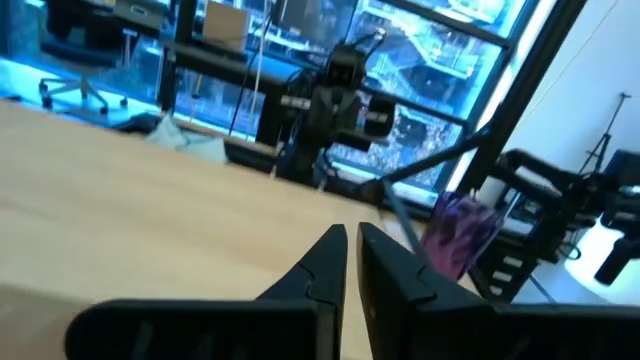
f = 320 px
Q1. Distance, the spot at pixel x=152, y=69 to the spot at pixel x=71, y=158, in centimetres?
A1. 276.0 cm

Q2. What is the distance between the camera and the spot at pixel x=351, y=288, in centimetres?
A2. 22.2 cm

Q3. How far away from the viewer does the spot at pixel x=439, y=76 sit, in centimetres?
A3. 269.4 cm

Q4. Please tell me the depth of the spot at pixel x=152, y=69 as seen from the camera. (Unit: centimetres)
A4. 259.2 cm

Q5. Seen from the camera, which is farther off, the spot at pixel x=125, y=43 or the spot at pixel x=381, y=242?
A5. the spot at pixel x=125, y=43

